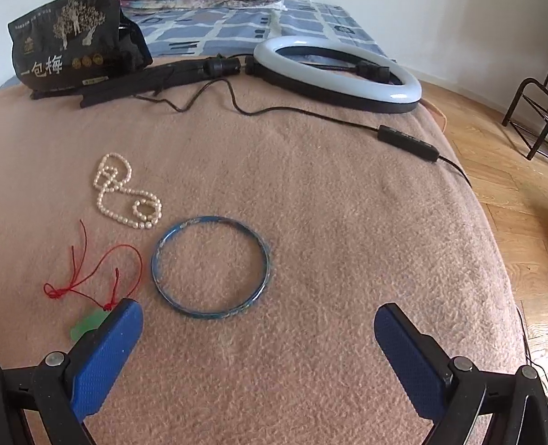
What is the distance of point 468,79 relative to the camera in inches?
47.86

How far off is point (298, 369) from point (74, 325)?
130 mm

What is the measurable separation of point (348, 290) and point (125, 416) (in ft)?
0.471

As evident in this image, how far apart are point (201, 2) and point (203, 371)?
1.047 metres

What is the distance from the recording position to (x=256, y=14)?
67.5 cm

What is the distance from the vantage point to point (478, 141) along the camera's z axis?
963 mm

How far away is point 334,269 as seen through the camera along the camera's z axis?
16.8 cm

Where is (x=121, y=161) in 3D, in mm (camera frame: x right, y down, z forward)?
(-132, -53, 214)

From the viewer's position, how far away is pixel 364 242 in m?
0.182

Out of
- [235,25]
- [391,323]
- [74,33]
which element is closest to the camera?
[391,323]

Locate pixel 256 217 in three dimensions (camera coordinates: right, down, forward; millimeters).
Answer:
(-12, -3, 188)

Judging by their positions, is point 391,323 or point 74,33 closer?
point 391,323

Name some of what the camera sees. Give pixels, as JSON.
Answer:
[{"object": "blue bangle", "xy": [208, 265]}]

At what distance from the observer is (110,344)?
75 mm

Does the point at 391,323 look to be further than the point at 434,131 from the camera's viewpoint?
No

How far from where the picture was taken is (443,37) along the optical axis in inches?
41.87

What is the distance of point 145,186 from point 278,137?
0.407ft

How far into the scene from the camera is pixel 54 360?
2.24 inches
